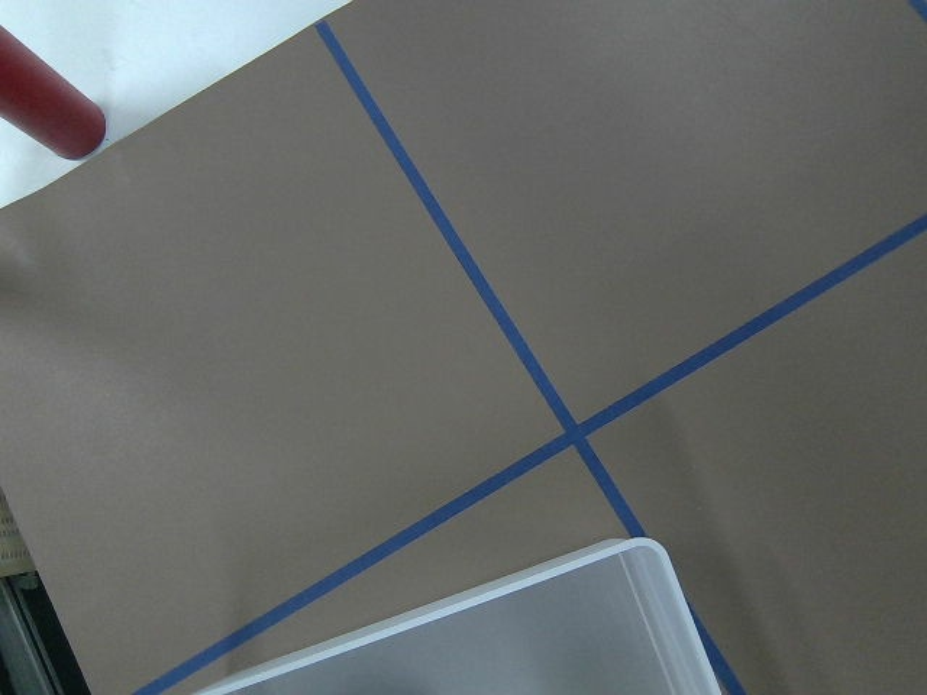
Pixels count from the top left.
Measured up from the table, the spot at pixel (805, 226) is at 0 mm.
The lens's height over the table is 496 mm.
